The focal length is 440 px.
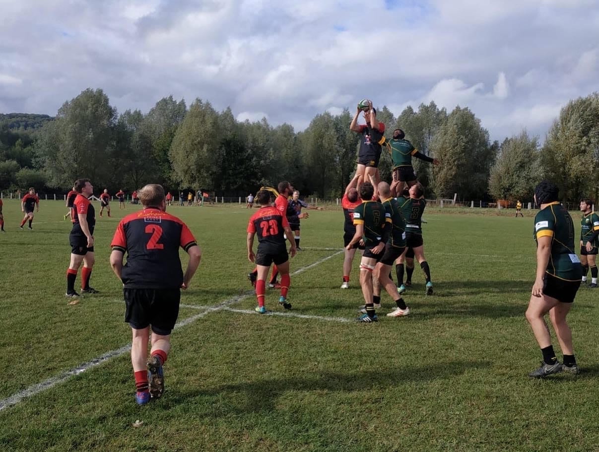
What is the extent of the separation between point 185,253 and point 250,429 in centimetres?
1075

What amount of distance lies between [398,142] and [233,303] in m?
5.02

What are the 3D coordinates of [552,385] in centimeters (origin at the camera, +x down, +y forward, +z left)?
(170, 469, -269)

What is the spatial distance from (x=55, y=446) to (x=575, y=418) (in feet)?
14.5

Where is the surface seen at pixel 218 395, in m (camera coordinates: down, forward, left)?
(1.68, 4.37, 0.80)

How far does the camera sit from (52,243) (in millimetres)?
15781

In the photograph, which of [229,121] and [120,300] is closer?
[120,300]

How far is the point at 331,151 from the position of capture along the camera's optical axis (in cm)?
7331

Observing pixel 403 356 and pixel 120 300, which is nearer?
pixel 403 356

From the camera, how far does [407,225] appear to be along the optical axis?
9.19m

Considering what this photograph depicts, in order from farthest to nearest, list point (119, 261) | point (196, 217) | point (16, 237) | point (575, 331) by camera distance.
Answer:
point (196, 217) → point (16, 237) → point (575, 331) → point (119, 261)

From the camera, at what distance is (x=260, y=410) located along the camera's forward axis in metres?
4.11

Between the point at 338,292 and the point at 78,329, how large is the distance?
15.7ft

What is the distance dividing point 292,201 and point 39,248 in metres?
8.50

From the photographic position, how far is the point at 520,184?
55.6 metres

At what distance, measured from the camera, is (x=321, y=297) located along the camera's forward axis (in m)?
8.58

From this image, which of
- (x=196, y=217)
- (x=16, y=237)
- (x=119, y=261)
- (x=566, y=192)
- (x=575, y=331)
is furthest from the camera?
(x=566, y=192)

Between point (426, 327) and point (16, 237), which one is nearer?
point (426, 327)

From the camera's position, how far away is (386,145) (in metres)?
9.94

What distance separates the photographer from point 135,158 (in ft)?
244

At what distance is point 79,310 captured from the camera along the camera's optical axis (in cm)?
734

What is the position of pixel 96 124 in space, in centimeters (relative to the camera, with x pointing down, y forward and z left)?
(-1575, 6869, 3157)

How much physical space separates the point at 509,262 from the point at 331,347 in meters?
9.51
